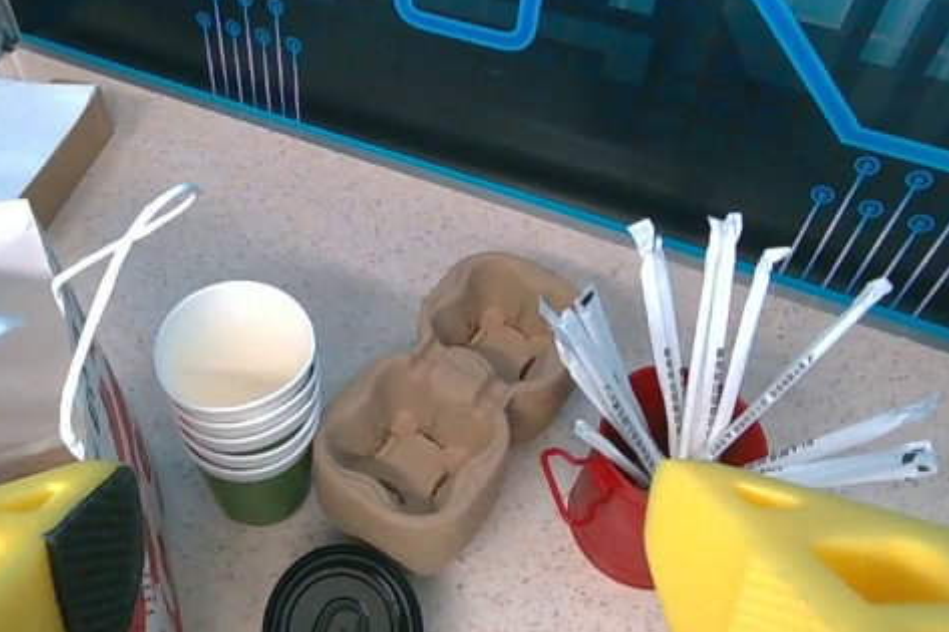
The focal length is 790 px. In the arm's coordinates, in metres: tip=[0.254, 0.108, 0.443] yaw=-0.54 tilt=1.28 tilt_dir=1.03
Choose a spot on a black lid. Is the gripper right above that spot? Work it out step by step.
Black lid: pixel (342, 620)
Where the gripper would land: below the picture
Error right in the picture ≈ -0.020 m
Error up in the picture ≈ 0.120 m
Picture right, in the arm's axes = (cos(yaw), sin(yaw)) = (cos(-0.54), sin(-0.54)) = (0.858, -0.514)
Picture up, in the arm's axes = (-sin(yaw), cos(yaw)) = (0.514, 0.858)
Move = error right · picture right + error up · picture up = -0.020 · (0.858, -0.514) + 0.120 · (0.514, 0.858) = (0.045, 0.113) m
Target = tip + move = (0.254, 0.108) + (0.045, 0.113) = (0.299, 0.221) m
Length of the move = √(0.045² + 0.113²) = 0.122 m
Lined up (within 0.02 m)? 0.122 ≥ 0.02, so no
